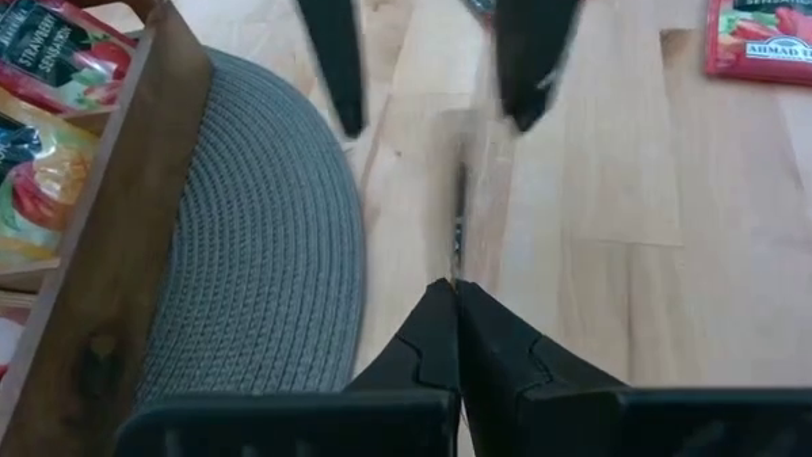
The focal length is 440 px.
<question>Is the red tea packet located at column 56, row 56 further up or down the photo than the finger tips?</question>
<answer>up</answer>
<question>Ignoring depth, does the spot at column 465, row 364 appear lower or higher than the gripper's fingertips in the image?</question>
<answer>lower</answer>
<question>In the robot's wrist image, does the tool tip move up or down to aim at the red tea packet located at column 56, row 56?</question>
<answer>up</answer>
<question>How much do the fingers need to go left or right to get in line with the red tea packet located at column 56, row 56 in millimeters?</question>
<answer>left: 173 mm</answer>
